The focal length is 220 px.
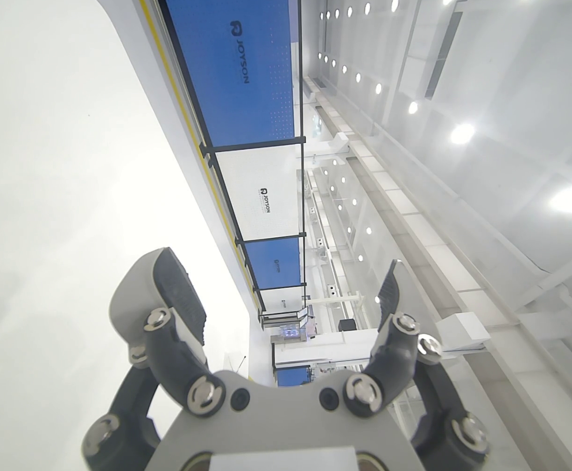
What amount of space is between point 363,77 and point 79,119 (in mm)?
5632

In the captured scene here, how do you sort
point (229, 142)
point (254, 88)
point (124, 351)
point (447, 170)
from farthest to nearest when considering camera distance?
point (447, 170)
point (229, 142)
point (254, 88)
point (124, 351)

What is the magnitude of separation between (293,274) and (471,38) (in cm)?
354.0

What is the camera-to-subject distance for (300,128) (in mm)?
1959

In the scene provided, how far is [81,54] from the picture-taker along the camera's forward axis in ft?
0.801

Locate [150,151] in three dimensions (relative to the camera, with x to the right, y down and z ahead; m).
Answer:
(-0.234, -0.145, 0.371)

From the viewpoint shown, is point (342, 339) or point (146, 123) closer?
point (146, 123)

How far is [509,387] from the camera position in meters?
2.233

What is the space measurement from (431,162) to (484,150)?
0.824 meters

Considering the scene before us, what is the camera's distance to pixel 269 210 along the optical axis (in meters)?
2.465

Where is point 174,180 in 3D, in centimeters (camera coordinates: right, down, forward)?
(-23.1, -11.4, 44.7)

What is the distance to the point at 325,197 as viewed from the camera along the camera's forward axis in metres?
5.990

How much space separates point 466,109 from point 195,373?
364.8 centimetres

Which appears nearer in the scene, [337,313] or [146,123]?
[146,123]

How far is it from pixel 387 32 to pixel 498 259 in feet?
12.768

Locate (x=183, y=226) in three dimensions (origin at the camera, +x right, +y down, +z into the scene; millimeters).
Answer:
(-222, -19, 463)

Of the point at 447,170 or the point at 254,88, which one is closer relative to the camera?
the point at 254,88

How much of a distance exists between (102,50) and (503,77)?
3.306 meters

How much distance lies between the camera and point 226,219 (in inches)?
103.45

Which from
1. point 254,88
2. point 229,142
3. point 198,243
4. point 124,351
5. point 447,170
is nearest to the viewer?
point 124,351

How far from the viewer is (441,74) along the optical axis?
2.839 meters

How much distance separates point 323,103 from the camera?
6.177 meters

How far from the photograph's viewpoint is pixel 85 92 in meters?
0.247
